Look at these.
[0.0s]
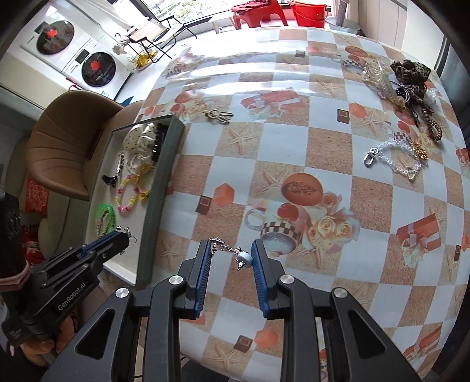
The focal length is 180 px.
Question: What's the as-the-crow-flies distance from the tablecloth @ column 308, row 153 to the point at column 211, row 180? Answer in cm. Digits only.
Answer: 14.0

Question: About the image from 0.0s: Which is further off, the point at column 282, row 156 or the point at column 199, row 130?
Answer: point at column 199, row 130

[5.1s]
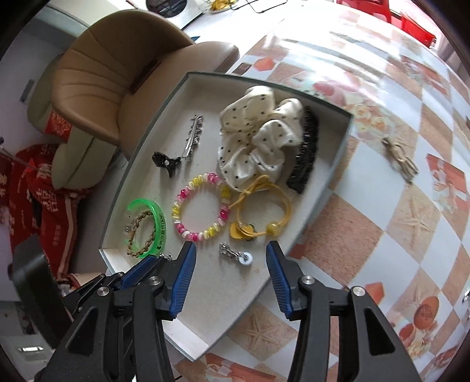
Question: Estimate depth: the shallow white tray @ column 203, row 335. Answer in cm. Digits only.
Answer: 17.1

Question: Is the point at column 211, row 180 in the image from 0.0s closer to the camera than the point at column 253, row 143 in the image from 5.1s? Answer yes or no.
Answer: no

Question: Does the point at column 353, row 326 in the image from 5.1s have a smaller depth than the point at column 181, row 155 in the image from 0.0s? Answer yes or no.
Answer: yes

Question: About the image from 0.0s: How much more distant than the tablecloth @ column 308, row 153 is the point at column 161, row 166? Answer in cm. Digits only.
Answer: 4.8

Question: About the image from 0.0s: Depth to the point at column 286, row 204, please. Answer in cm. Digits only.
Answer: 21.4

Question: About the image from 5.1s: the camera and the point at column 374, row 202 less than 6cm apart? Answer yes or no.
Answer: no

